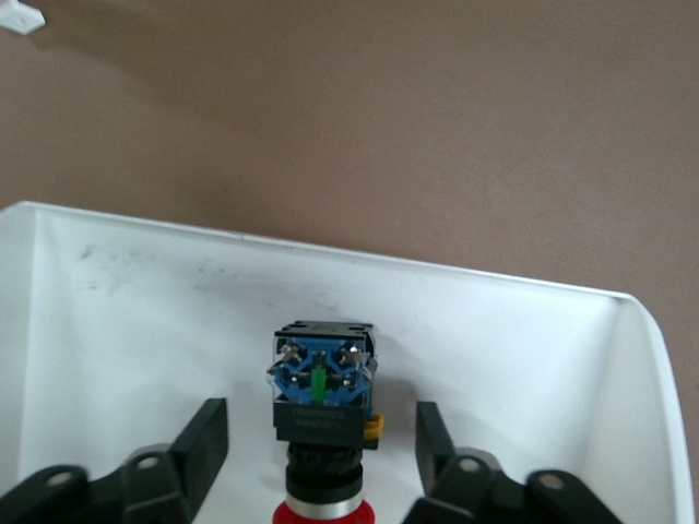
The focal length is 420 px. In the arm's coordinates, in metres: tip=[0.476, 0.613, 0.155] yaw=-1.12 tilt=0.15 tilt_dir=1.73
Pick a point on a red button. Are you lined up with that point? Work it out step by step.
Red button: pixel (323, 392)
Where the gripper would land: (324, 417)
Gap right in the image ≈ 0.003 m
Gap up in the image ≈ 0.016 m
Image right, in the arm's axes = (cos(yaw), sin(yaw)) = (cos(-1.12), sin(-1.12)) = (0.436, -0.900)
Image up, in the arm's axes = (-sin(yaw), cos(yaw)) = (0.900, 0.436)
Move = gap right × image right + gap up × image up = 0.003 × (0.436, -0.900) + 0.016 × (0.900, 0.436) = (0.016, 0.004) m
New position = tip + move = (0.476, 0.613) + (0.016, 0.004) = (0.492, 0.617) m
Distance to move = √(0.016² + 0.004²) = 0.016 m
Lined up (within 0.02 m)? 0.016 < 0.02, so yes
